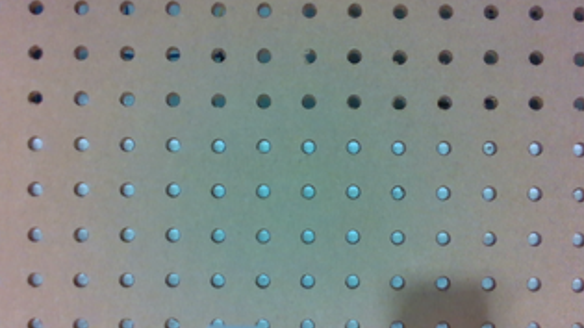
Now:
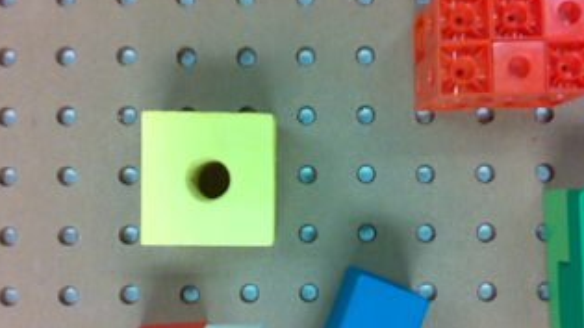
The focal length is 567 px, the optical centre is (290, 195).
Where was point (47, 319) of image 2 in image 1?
out of view
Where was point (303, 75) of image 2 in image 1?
out of view
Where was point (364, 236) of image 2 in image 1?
out of view
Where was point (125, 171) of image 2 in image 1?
out of view
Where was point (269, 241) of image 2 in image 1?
out of view
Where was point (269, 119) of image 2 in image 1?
out of view
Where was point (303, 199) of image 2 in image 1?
out of view
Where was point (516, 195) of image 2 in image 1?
out of view
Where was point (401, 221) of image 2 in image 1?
out of view
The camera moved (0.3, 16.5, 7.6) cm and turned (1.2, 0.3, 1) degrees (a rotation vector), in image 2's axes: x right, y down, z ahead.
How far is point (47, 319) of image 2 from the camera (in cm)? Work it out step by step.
Same point in image 1: out of view, so can't triangulate
Depth by eye ≈ 24.2 cm
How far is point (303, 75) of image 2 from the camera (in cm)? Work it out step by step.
Same point in image 1: out of view, so can't triangulate
Depth by eye ≈ 24.3 cm
